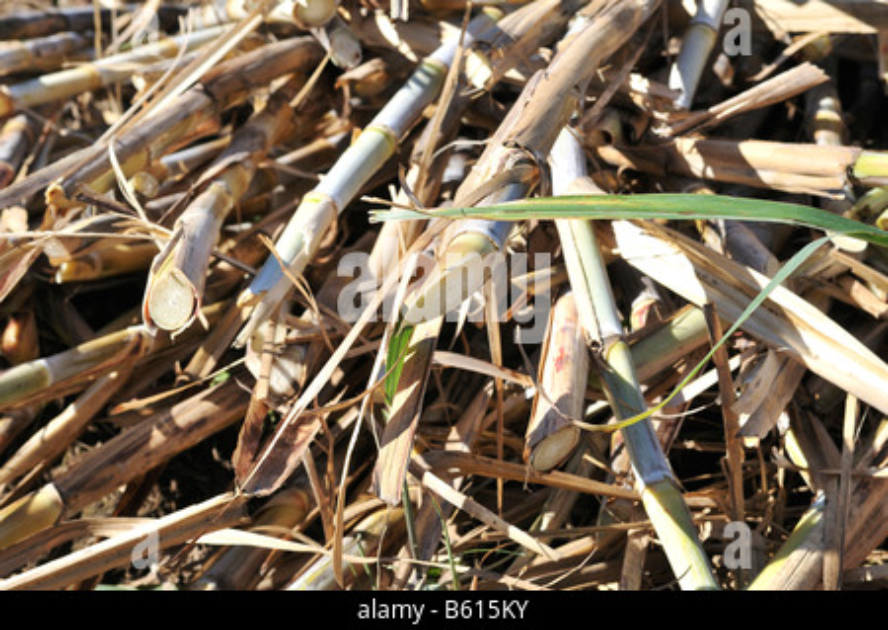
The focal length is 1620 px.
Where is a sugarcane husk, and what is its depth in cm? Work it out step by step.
Position in the image: (632, 397)
Edge pixels: (561, 133), (691, 587)
Span in pixels = sqrt((691 - 561)^2 + (587 - 133)^2) = 472 px
Actual span ≈ 31.4 cm
Depth = focal length * actual span / span in pixels = 1620 * 31.4 / 472 = 107.8 cm
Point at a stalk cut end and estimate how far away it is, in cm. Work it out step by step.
Position in the image: (172, 301)
Edge pixels: (166, 328), (178, 269)
Span in pixels = sqrt((178 - 166)^2 + (328 - 269)^2) = 60 px
Actual span ≈ 4.1 cm
Depth = focal length * actual span / span in pixels = 1620 * 4.1 / 60 = 110.7 cm
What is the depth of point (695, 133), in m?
1.318
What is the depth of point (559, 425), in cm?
105.1
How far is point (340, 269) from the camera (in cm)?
127.5
